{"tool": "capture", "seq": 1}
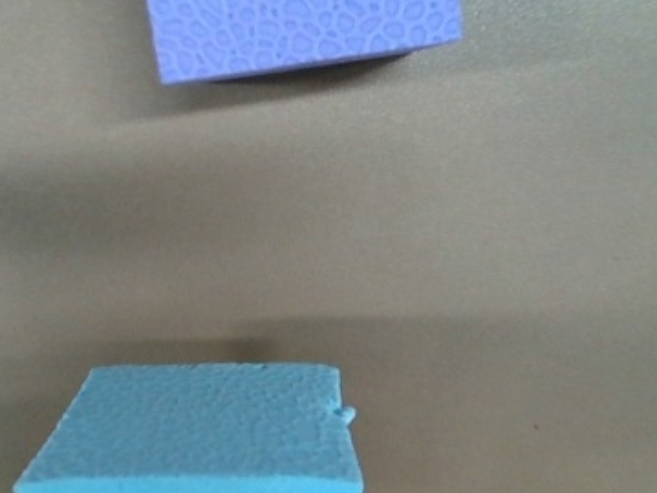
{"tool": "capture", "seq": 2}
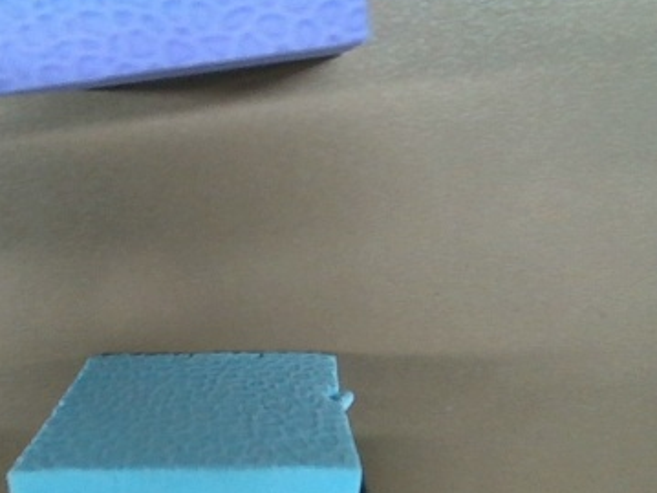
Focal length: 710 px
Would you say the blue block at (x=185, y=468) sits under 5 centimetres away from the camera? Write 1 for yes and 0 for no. 0
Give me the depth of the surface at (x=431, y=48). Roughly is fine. approximately 15 centimetres
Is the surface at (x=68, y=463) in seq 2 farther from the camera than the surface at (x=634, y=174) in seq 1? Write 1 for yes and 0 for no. 0
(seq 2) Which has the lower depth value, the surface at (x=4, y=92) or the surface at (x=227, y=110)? the surface at (x=4, y=92)
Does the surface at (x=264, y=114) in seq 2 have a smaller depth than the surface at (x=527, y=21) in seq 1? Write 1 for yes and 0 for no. 1
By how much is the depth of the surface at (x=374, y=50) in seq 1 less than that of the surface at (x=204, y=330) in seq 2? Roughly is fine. 3 centimetres
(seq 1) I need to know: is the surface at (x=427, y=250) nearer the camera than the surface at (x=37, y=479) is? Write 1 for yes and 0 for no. 0
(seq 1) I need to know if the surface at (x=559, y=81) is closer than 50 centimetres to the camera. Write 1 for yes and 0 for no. 1
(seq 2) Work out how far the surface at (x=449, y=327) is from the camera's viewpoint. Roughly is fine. approximately 16 centimetres
